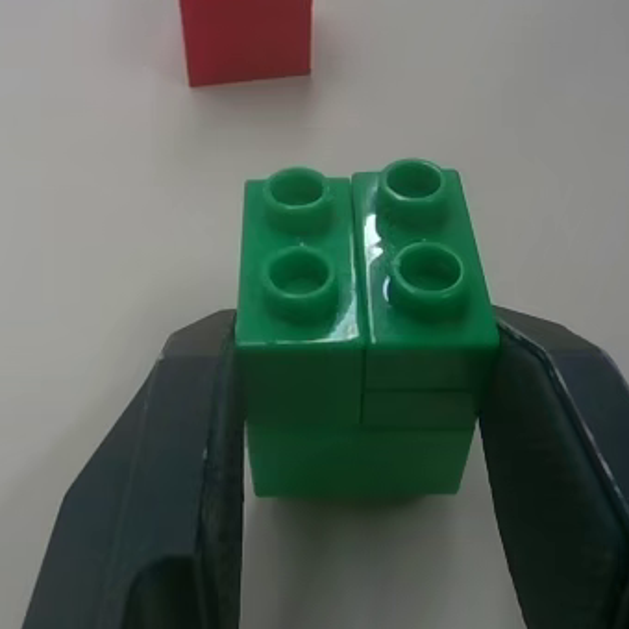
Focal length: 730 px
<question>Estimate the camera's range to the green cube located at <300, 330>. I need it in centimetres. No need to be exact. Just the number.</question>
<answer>9</answer>
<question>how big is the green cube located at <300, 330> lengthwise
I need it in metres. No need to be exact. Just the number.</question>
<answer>0.03</answer>
